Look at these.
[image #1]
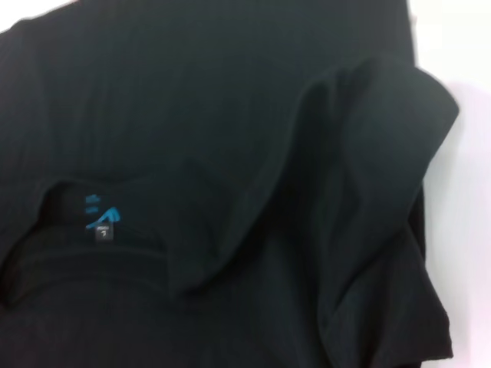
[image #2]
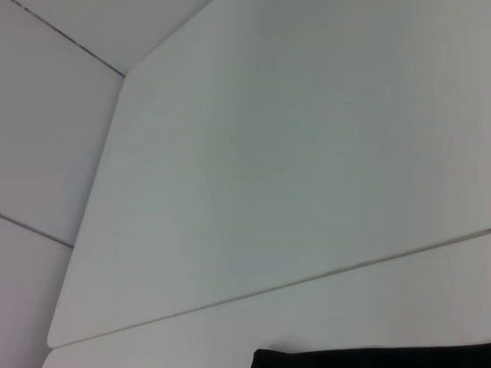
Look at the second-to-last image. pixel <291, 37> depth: 14.1in
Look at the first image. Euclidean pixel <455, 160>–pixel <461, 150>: 0.3in
